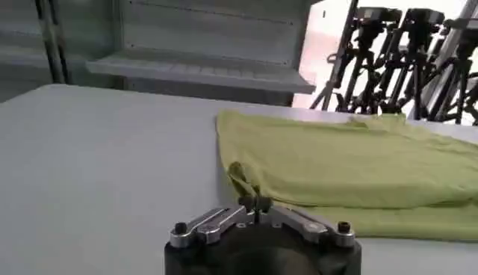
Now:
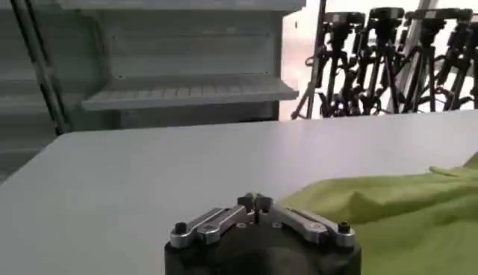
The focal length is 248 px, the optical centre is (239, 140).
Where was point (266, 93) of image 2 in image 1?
[281, 83]
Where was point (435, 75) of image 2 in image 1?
[467, 92]
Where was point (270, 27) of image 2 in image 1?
[296, 15]
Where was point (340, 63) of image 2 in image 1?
[364, 63]
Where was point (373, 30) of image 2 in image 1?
[406, 33]
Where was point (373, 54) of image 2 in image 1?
[403, 59]
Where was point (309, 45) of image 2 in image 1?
[334, 42]
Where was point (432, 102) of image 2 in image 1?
[459, 120]
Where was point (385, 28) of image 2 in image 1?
[420, 32]
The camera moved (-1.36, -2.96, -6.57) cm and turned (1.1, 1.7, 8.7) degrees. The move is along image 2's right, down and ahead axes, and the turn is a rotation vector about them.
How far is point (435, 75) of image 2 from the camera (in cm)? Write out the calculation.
Match in image 1: (467, 92)
Lens distortion: small
Without the rotation = (467, 92) rotated by (-1.1, -1.7, -8.7) degrees = (444, 66)
Shift in x = 444 - 435 = 9 px, too small to triangulate
Depth ≈ 138.7 cm
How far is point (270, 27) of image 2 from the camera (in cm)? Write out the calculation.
Match in image 1: (296, 15)
Lens distortion: small
Without the rotation = (296, 15) rotated by (-1.1, -1.7, -8.7) degrees = (269, 15)
Shift in y = 15 - 27 = -12 px
Pixels from centre = 15 - 140 = -125 px
Depth = (focal length × move down - pixels from centre × move ahead) / shift = (248 × (-2.96) - (-125) × (-6.57)) / (-12) = (-734.08 - 821.25) / (-12) = -1555.33 / (-12) = 129.6 cm
